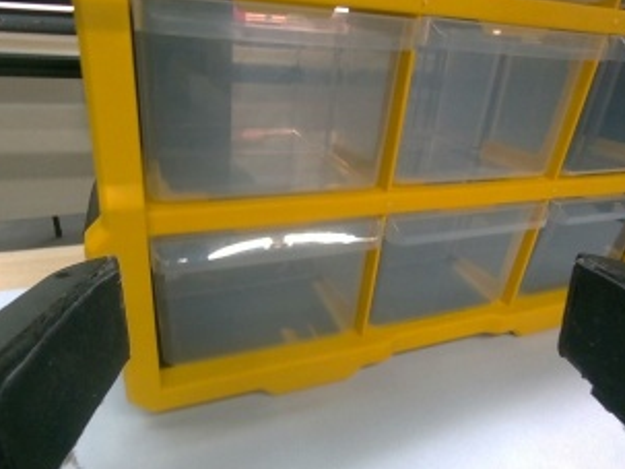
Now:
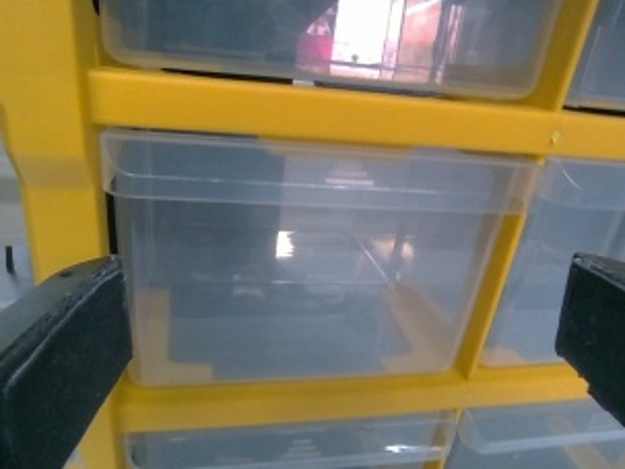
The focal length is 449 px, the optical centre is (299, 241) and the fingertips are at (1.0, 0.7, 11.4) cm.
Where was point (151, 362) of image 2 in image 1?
[164, 189]
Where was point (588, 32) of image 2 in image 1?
out of view
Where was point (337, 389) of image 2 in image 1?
[298, 198]
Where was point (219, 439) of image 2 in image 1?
[217, 240]
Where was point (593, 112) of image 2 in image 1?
out of view
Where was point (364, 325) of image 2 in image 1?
[308, 166]
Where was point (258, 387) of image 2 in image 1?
[241, 200]
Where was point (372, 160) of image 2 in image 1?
[309, 12]
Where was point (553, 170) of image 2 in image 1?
[427, 24]
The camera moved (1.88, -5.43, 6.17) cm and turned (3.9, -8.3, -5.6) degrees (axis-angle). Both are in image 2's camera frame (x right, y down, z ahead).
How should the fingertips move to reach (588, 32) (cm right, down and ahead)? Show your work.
Same point in image 1: out of view, so can't triangulate
Estimated depth ≈ 12.0 cm
Right of the camera = (x - centre x) · depth / focal length = (588 - 299) · 12.0 / 449 = 7.7 cm
Down from the camera = (y - centre y) · depth / focal length = (32 - 241) · 12.0 / 449 = -5.6 cm
Offset = (right, down, depth) - fingertips = (7.7, -5.6, 12.0) - (1.0, 0.7, 11.4) = (6.7, -6.3, 0.6) cm
Is that point where the fingertips would close? no
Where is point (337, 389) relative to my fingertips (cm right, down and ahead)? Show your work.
Same point in image 1: (298, 198)
Lens distortion: small
Corrected for the turn = (298, 198) rotated by (-3.9, 8.3, 5.6) degrees = (366, 232)
Shift in y = 232 - 389 = -157 px
Pixels from centre = 232 - 241 = -9 px
Depth = (focal length · move down - pixels from centre · move ahead) / shift = (449 · (-5.43) - (-9) · 6.17) / (-157) = (-2438.07 - (-55.53)) / (-157) = -2382.54 / (-157) = 15.2 cm
Right of the camera = (x - centre x) · depth / focal length = (337 - 299) · 15.2 / 449 = 1.3 cm
Down from the camera = (y - centre y) · depth / focal length = (389 - 241) · 15.2 / 449 = 5.0 cm
Offset = (right, down, depth) - fingertips = (1.3, 5.0, 15.2) - (1.0, 0.7, 11.4) = (0.3, 4.3, 3.8) cm
Is that point where the fingertips would close? no
